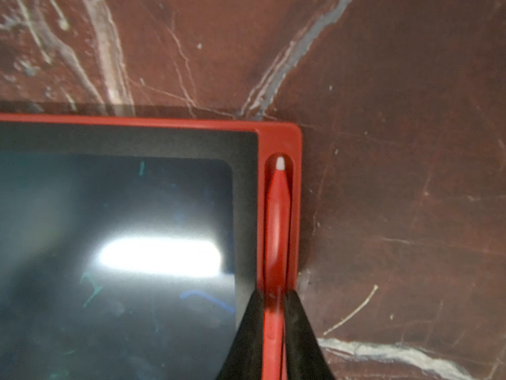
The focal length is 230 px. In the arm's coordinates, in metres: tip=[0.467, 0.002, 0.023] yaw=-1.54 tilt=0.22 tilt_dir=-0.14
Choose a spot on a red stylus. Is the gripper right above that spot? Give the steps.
Red stylus: at (277, 227)
Spot straight below the gripper: (274, 302)
Offset right in the image ≈ 0.001 m
Offset up in the image ≈ 0.033 m
Image right, in the arm's axes = (cos(yaw), sin(yaw)) = (cos(-1.54), sin(-1.54)) = (0.031, -1.000)
Image up, in the arm's axes = (-sin(yaw), cos(yaw)) = (1.000, 0.031)
Move = offset right × image right + offset up × image up = 0.001 × (0.031, -1.000) + 0.033 × (1.000, 0.031) = (0.033, 0.000) m
New position = tip + move = (0.467, 0.002) + (0.033, 0.000) = (0.500, 0.002) m
Length of the move = √(0.033² + 0.000²) = 0.033 m
Lined up (within 0.02 m)? 0.033 ≥ 0.02, so no
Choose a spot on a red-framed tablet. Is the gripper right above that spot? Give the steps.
Red-framed tablet: at (279, 136)
Spot straight below the gripper: (274, 302)
Offset right in the image ≈ 0.001 m
Offset up in the image ≈ 0.064 m
Image right, in the arm's axes = (cos(yaw), sin(yaw)) = (cos(-1.54), sin(-1.54)) = (0.031, -1.000)
Image up, in the arm's axes = (-sin(yaw), cos(yaw)) = (1.000, 0.031)
Move = offset right × image right + offset up × image up = 0.001 × (0.031, -1.000) + 0.064 × (1.000, 0.031) = (0.064, 0.001) m
New position = tip + move = (0.467, 0.002) + (0.064, 0.001) = (0.531, 0.003) m
Length of the move = √(0.064² + 0.001²) = 0.064 m
Lined up (within 0.02 m)? 0.064 ≥ 0.02, so no
